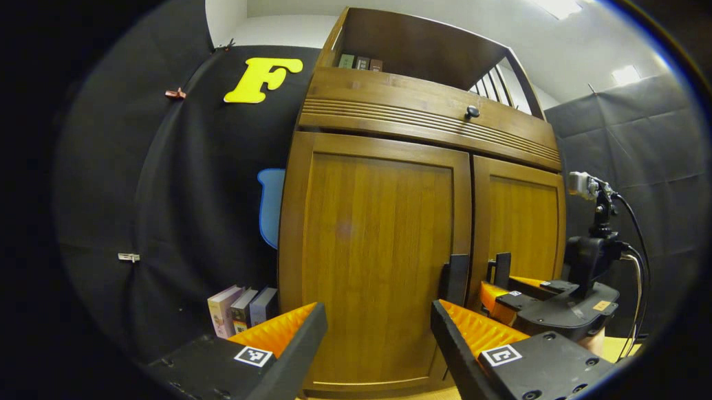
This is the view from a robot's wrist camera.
How far are the round knob seen at x=472, y=111 and the open shelf seen at x=413, y=46 from each other in mm? -> Approx. 510 mm.
Which has the larger distance to the camera, the round knob seen at x=472, y=111 or the open shelf seen at x=413, y=46? -> The open shelf.
How much farther away does the point at x=217, y=224 sit than the point at x=261, y=335 in mm? -> Approx. 529 mm.
Is the point at x=207, y=109 nearer than 510 mm to the camera or not? Write 1 for yes and 0 for no. -> 0
Which is farther away in this picture, the point at x=384, y=45 or the point at x=294, y=61? -> The point at x=294, y=61.
Estimate the camera's range to the point at x=515, y=65. Give it in mm. -> Approx. 442 mm.
